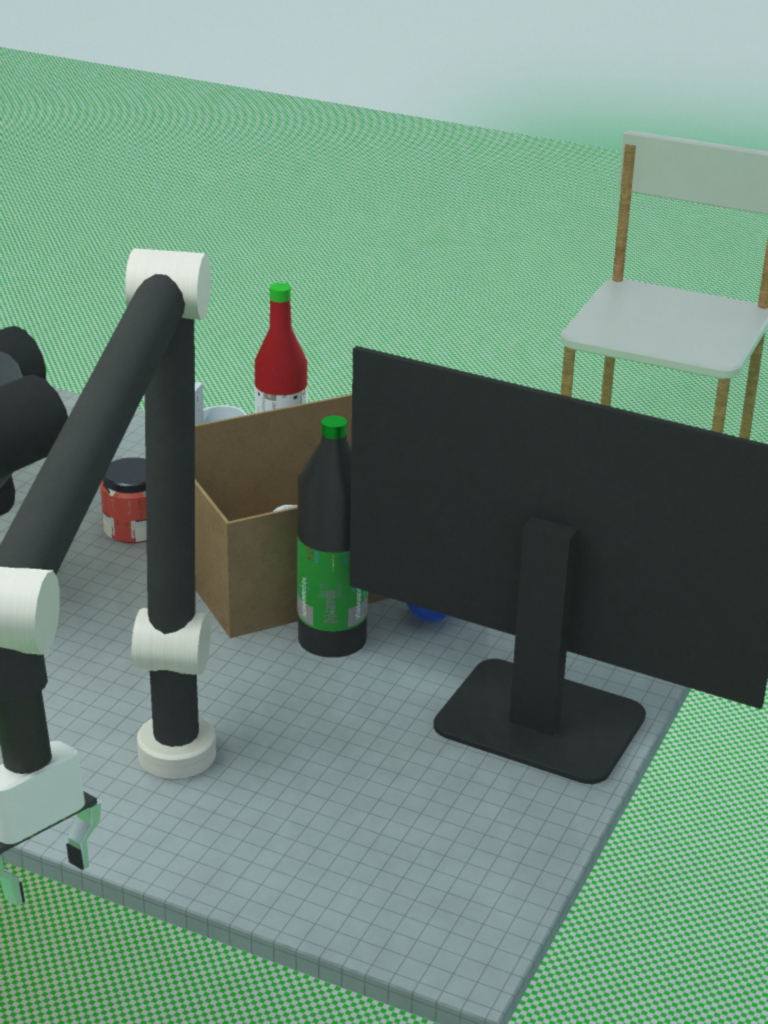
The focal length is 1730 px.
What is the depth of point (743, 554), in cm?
183.2
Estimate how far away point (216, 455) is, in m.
2.376
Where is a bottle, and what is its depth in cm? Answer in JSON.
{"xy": [328, 550], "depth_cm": 209.5}
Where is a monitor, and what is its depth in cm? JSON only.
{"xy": [559, 550], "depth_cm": 190.7}
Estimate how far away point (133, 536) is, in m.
2.387
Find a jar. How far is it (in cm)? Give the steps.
Position in the image: (125, 500)
Opposite edges: (122, 458), (123, 542)
Size in the image = sqrt((123 - 122)^2 + (542 - 458)^2) = 84 px
True size: about 11.7 cm
Distance from the camera = focal length * true size / size in the image = 1730 * 11.7 / 84 = 241.0 cm
